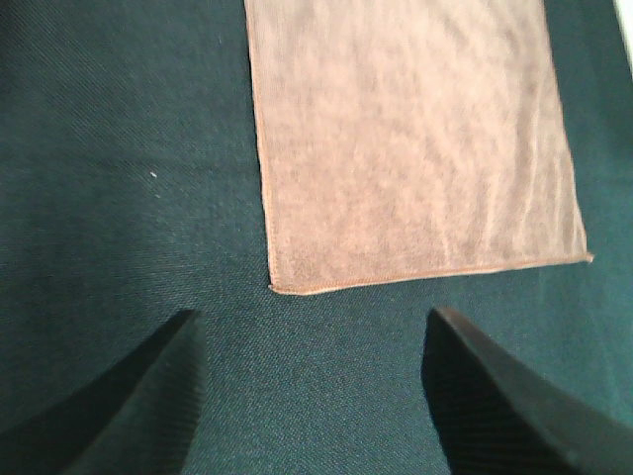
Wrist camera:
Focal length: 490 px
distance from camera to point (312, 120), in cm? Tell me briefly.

Seen from the camera, point (312, 120) lies at a depth of 33.3cm.

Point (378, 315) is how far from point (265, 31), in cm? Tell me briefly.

Measured point to point, point (265, 31) and point (378, 315) are 20.5cm apart.

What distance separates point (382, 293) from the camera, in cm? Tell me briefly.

From where the picture was taken, point (382, 293) is about 33.4cm away.

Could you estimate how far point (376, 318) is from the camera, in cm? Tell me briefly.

The estimated depth of point (376, 318) from the camera is 32.7cm.

